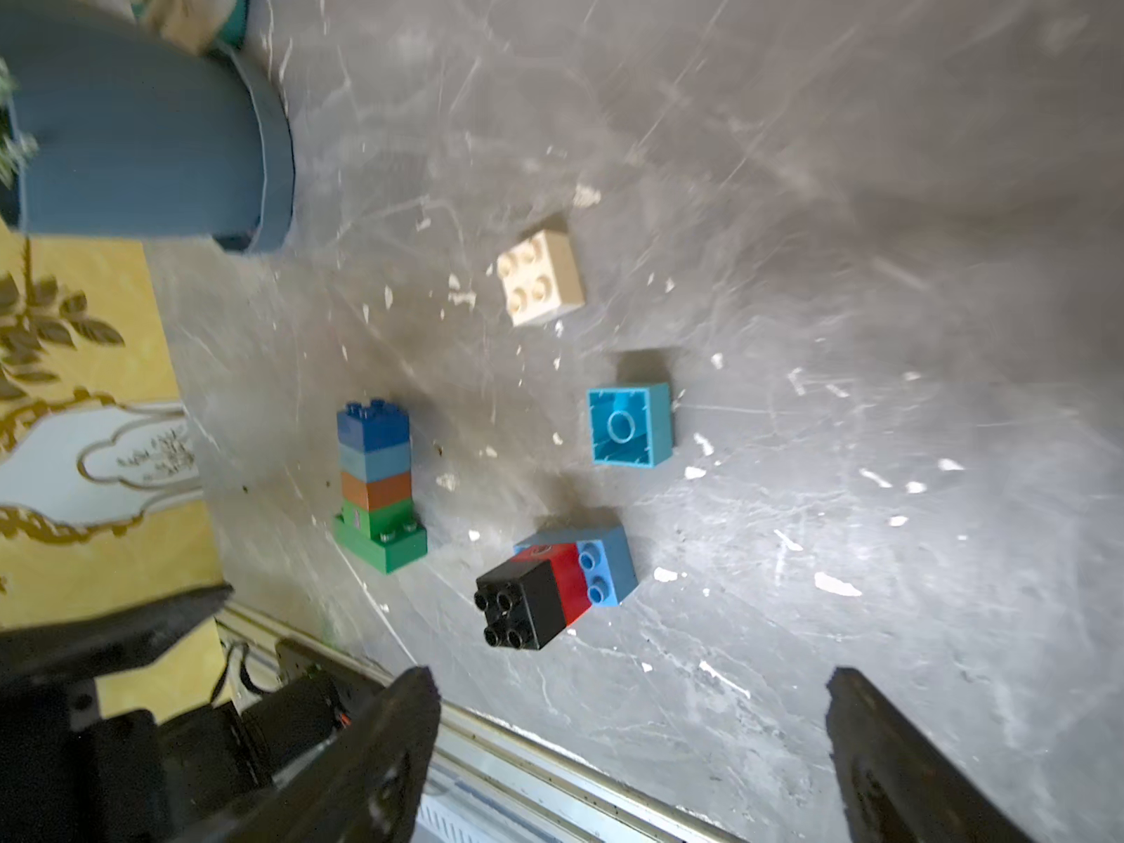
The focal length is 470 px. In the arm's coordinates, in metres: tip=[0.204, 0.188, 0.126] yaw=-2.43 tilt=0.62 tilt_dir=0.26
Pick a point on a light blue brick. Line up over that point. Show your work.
Light blue brick: at (378, 464)
Where the gripper would land: (787, 499)
Gap right in the picture ≈ -0.253 m
Gap up in the picture ≈ -0.021 m, after correcting for the viewing angle (in raw pixels, the point is above the landing spot)
Picture right, in the arm's axes = (cos(yaw), sin(yaw)) = (cos(-2.43), sin(-2.43)) = (-0.757, -0.653)
Picture up, in the arm's axes = (-sin(yaw), cos(yaw)) = (0.653, -0.757)
Move = gap right × picture right + gap up × picture up = -0.253 × (-0.757, -0.653) + (-0.021) × (0.653, -0.757) = (0.178, 0.181) m
Target = tip + move = (0.204, 0.188) + (0.178, 0.181) = (0.382, 0.369) m
Length of the move = √(0.178² + 0.181²) = 0.254 m
Already lined up (within 0.02 m)? 0.254 ≥ 0.02, so no
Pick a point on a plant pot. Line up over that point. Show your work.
Plant pot: at (159, 130)
Where the gripper would land: (787, 499)
Gap right in the picture ≈ -0.364 m
Gap up in the picture ≈ 0.170 m
Picture right, in the arm's axes = (cos(yaw), sin(yaw)) = (cos(-2.43), sin(-2.43)) = (-0.757, -0.653)
Picture up, in the arm's axes = (-sin(yaw), cos(yaw)) = (0.653, -0.757)
Move = gap right × picture right + gap up × picture up = -0.364 × (-0.757, -0.653) + 0.170 × (0.653, -0.757) = (0.387, 0.109) m
Target = tip + move = (0.204, 0.188) + (0.387, 0.109) = (0.591, 0.297) m
Length of the move = √(0.387² + 0.109²) = 0.402 m
Already lined up (within 0.02 m)? 0.402 ≥ 0.02, so no
